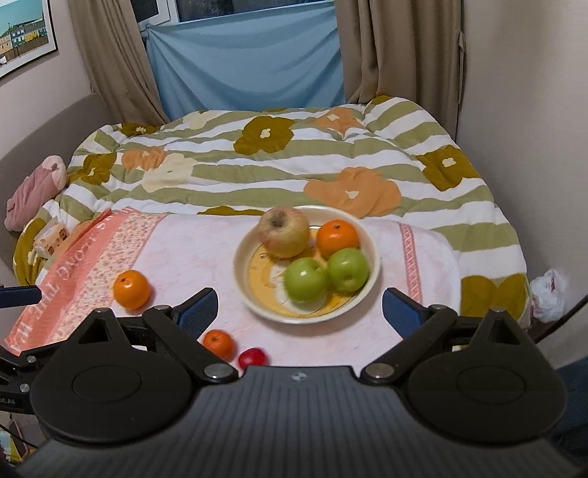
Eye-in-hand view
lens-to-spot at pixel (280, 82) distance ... 56 inches
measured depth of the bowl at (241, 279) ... 14 inches
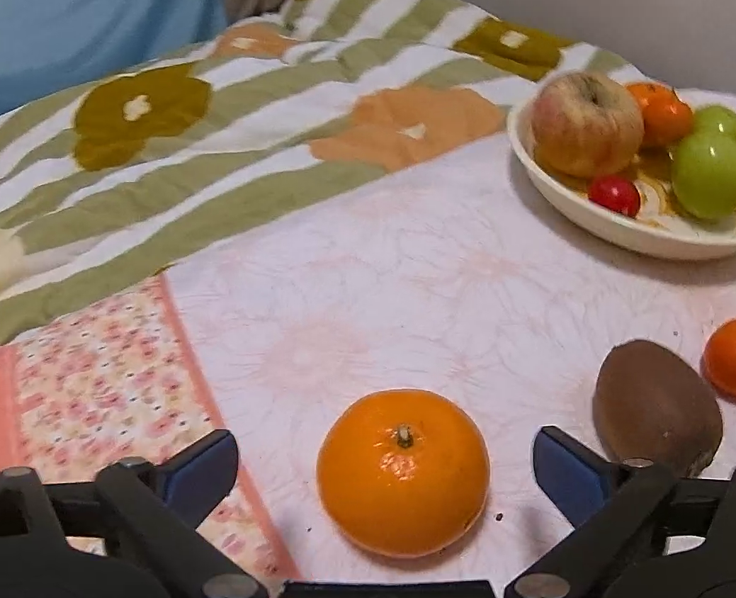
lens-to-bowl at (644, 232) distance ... 10 inches
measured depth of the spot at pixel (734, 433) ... 8 inches
